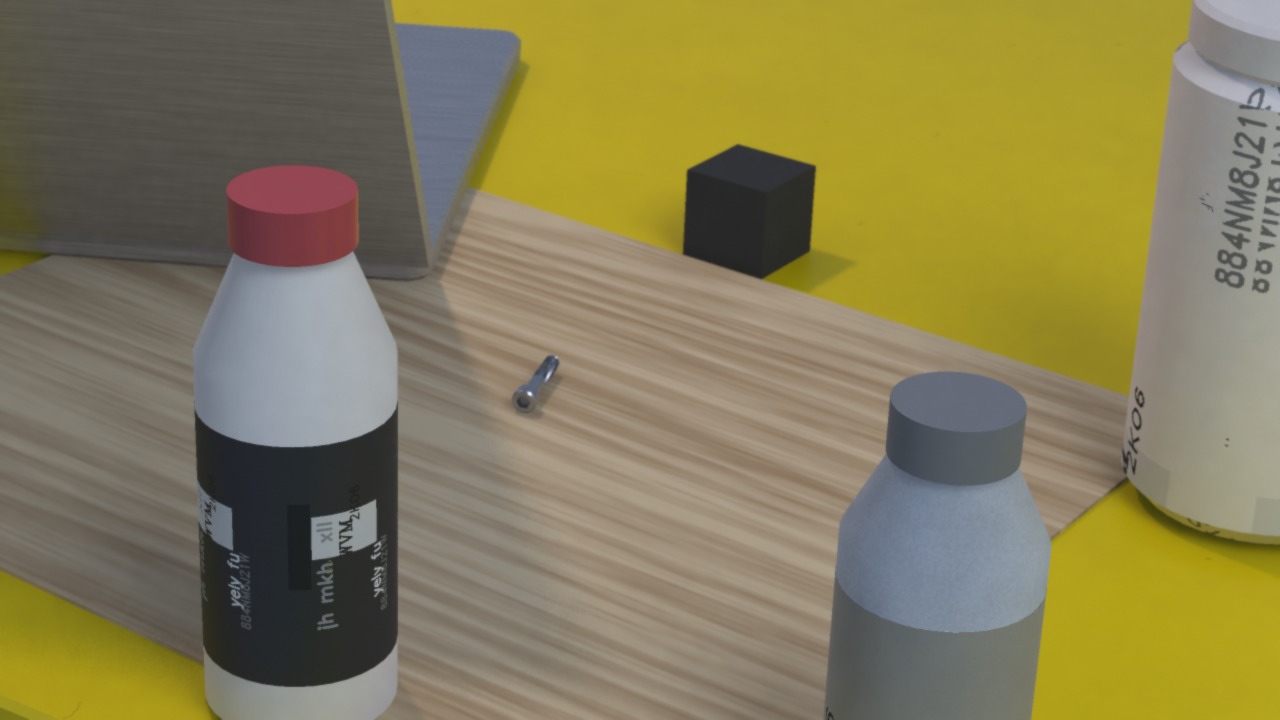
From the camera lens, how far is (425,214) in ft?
2.885

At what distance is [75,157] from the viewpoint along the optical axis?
858 mm

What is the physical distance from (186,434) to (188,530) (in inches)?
2.31

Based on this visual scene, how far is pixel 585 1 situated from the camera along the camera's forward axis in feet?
3.899

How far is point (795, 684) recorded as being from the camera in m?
0.682

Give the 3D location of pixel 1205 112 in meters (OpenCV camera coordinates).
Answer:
(0.152, -0.066, 0.717)

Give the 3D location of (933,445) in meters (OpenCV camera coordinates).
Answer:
(0.063, 0.018, 0.577)

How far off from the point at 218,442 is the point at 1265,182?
286mm

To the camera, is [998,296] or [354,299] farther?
[998,296]

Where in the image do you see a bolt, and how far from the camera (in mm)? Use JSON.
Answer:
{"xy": [534, 386], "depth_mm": 819}

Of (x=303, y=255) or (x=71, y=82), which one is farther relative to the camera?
(x=71, y=82)

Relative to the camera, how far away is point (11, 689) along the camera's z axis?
66.9 centimetres

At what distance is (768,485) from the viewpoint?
2.556ft

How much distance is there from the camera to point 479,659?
0.687m

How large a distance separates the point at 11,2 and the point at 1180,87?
0.340m

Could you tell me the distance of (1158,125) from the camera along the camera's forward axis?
1.072m

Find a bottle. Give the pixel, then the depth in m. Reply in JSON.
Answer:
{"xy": [941, 563], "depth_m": 0.580}

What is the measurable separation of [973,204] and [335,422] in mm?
424

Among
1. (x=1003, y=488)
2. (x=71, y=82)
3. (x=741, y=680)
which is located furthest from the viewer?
(x=71, y=82)
